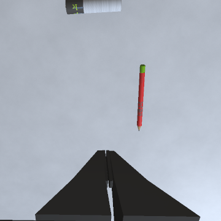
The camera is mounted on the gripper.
- Report the depth value at the pen near [140, 95].
- 35.4 centimeters.
- Depth order question: does the battery near [92, 6] come after the spot at [198, 174] going away from the camera? Yes or no?
- No.
- please estimate depth for the spot at [46, 24]
- 31.2 centimeters.
- Please report the distance between the lens and the spot at [215, 45].
- 33.3 centimeters.
- Is the spot at [62, 122] nearer than 50 centimeters to the camera or not? Yes or no?
- Yes.
- Is the camera closer to the spot at [168, 22] than to the spot at [8, 206]? Yes or no?
- Yes.
